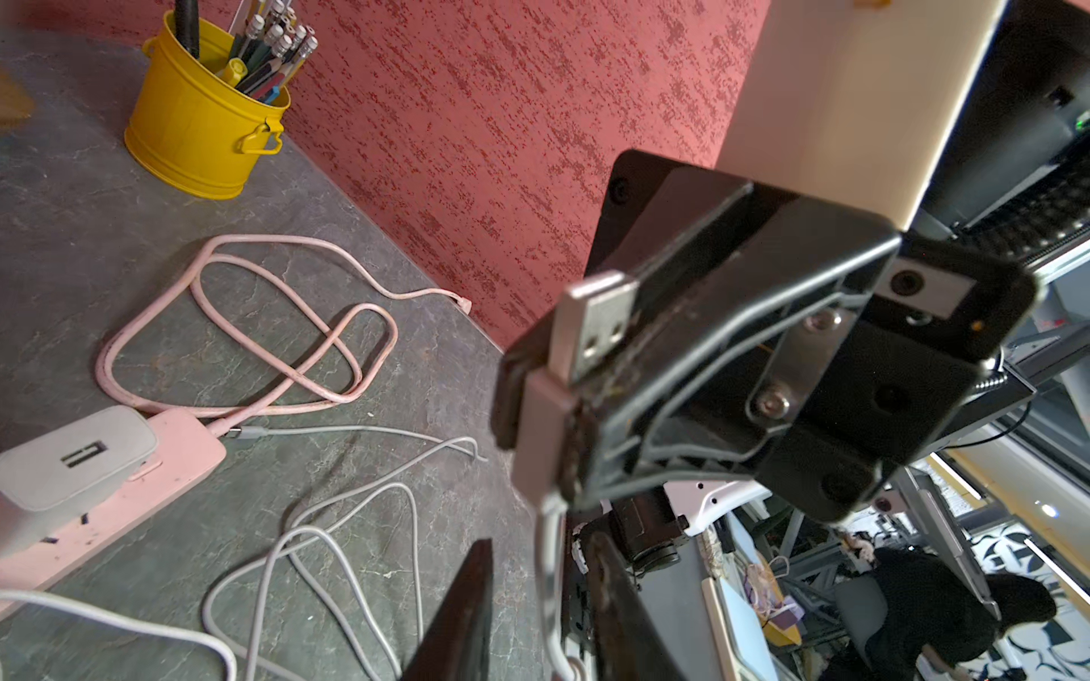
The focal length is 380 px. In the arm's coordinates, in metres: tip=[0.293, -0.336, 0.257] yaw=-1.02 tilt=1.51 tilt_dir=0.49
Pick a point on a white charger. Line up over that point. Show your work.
White charger: at (96, 445)
Spot straight below the gripper: (541, 554)
Offset right in the image ≈ -0.117 m
Offset up in the image ≈ 0.065 m
Image right, in the arm's axes = (cos(yaw), sin(yaw)) = (cos(-1.02), sin(-1.02)) = (0.523, -0.852)
Image up, in the arm's axes = (-sin(yaw), cos(yaw)) = (0.852, 0.523)
Move = offset right × image right + offset up × image up = -0.117 × (0.523, -0.852) + 0.065 × (0.852, 0.523) = (-0.006, 0.134) m
Goal = tip + move = (0.293, -0.336) + (-0.006, 0.134) = (0.287, -0.202) m
Distance to move = √((-0.006)² + 0.134²) = 0.134 m
Lined up to begin with (within 0.02 m)? 0.134 ≥ 0.02, so no
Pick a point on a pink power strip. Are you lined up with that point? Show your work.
Pink power strip: at (191, 452)
Spot straight below the gripper: (541, 554)
Offset right in the image ≈ -0.095 m
Offset up in the image ≈ 0.113 m
Image right, in the arm's axes = (cos(yaw), sin(yaw)) = (cos(-1.02), sin(-1.02)) = (0.523, -0.852)
Image up, in the arm's axes = (-sin(yaw), cos(yaw)) = (0.852, 0.523)
Move = offset right × image right + offset up × image up = -0.095 × (0.523, -0.852) + 0.113 × (0.852, 0.523) = (0.047, 0.140) m
Goal = tip + move = (0.293, -0.336) + (0.047, 0.140) = (0.340, -0.196) m
Distance to move = √(0.047² + 0.140²) = 0.148 m
Lined up (within 0.02 m)? 0.148 ≥ 0.02, so no
